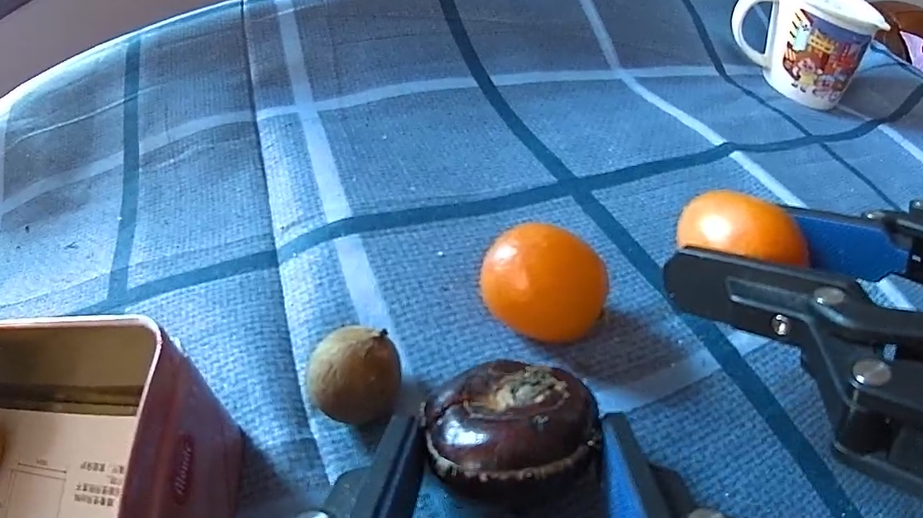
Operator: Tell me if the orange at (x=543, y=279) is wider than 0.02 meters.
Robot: Yes
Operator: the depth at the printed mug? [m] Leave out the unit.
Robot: 0.288
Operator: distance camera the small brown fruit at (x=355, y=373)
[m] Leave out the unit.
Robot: 0.127
